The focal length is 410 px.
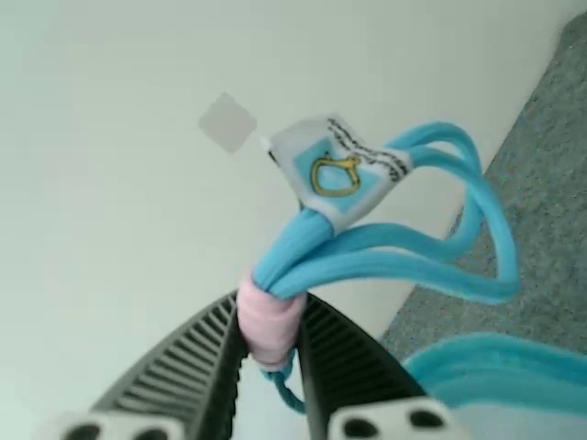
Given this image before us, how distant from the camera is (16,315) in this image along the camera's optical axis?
1.568ft

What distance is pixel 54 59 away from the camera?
46.2 cm

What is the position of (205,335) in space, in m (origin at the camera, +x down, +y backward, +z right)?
(0.028, -0.104, -0.022)

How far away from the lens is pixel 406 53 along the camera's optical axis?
586 millimetres

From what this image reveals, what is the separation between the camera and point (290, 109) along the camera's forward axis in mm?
542

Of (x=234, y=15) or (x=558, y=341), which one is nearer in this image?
(x=558, y=341)

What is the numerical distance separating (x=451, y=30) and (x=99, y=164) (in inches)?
20.28

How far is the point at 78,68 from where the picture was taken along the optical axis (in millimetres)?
469

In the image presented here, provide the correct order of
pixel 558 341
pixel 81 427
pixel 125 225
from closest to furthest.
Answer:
pixel 81 427
pixel 558 341
pixel 125 225

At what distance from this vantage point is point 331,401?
3.29 inches

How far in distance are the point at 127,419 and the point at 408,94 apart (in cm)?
59.8

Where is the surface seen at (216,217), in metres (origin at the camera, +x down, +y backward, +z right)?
(-0.008, -0.526, -0.096)

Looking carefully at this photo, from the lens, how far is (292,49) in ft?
1.757

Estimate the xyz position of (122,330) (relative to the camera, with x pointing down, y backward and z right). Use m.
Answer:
(0.129, -0.505, -0.206)

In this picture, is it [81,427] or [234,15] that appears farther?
[234,15]

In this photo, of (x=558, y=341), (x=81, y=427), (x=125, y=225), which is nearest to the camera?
(x=81, y=427)

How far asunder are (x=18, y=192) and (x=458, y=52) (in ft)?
2.002

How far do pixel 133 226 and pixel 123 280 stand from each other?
2.57 inches

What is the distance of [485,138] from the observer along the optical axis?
639 millimetres

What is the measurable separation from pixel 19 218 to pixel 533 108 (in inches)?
27.35

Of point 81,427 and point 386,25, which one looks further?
point 386,25

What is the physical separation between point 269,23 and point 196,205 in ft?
0.810

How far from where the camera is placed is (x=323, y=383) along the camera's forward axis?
0.088 metres
